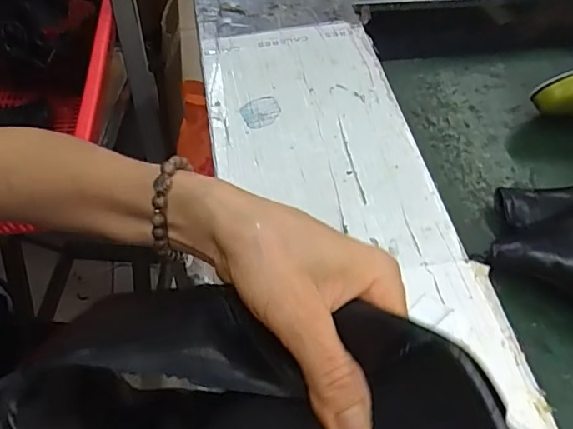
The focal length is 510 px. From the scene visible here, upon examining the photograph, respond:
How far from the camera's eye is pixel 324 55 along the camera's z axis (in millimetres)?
689

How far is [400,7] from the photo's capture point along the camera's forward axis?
0.775 metres

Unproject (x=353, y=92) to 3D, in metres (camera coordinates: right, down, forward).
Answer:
(0.083, -0.154, 0.642)

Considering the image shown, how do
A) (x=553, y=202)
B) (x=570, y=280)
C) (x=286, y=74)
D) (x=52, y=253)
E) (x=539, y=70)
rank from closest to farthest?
(x=570, y=280) < (x=553, y=202) < (x=286, y=74) < (x=539, y=70) < (x=52, y=253)

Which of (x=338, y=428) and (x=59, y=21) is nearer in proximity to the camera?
(x=338, y=428)

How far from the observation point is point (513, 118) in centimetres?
69.3

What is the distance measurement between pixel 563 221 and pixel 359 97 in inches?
10.31

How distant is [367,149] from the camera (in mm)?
588

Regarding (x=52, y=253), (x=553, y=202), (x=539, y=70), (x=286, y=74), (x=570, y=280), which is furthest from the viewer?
(x=52, y=253)

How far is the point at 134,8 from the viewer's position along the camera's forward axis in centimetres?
65.8

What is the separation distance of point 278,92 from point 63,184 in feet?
1.260

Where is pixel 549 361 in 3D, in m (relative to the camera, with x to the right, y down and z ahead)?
(0.240, 0.133, 0.497)

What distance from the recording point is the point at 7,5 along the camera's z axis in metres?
0.702

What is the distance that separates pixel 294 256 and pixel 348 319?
3.7 centimetres

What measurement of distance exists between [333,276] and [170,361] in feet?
0.271

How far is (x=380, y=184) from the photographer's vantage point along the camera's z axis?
560 mm

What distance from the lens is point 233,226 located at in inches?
9.76

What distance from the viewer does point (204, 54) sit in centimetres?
69.0

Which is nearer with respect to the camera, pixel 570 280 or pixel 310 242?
pixel 310 242

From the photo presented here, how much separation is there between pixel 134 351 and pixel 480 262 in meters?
0.384

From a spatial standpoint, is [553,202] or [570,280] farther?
[553,202]

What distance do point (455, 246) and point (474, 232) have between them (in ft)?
0.203

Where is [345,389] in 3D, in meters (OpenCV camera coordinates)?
(0.025, 0.075, 0.230)
